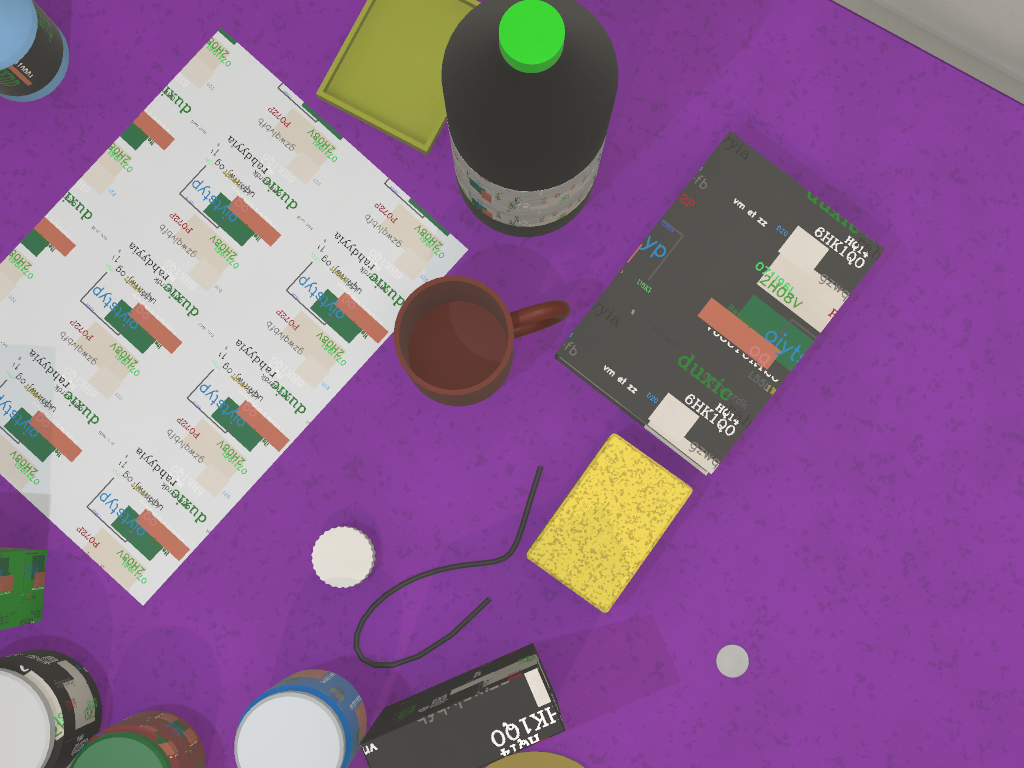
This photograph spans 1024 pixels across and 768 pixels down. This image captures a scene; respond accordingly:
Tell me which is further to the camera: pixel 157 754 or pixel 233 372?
pixel 233 372

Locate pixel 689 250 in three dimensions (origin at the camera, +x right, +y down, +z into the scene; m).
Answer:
(0.108, -0.081, 1.088)

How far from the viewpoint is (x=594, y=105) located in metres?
0.876

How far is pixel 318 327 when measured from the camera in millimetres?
1115

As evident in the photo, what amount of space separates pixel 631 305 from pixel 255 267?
0.235 meters

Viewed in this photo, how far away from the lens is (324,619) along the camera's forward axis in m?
1.102

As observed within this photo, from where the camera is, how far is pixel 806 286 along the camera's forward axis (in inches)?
42.78

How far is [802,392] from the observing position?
1.113 metres

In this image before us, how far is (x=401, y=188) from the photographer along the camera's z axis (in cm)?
112.3

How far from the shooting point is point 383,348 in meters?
1.115

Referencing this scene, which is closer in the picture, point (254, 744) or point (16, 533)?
point (254, 744)

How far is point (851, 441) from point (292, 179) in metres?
0.384

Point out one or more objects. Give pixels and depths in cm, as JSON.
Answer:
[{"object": "box", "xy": [468, 717], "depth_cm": 91.7}, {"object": "mug", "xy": [464, 337], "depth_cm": 111.1}]

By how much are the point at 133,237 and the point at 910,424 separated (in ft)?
1.628

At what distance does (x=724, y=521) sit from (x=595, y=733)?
0.152 meters

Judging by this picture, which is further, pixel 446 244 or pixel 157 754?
pixel 446 244

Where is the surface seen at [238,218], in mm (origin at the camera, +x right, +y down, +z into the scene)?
(-171, -103, 1121)

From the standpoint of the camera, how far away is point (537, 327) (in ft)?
3.567
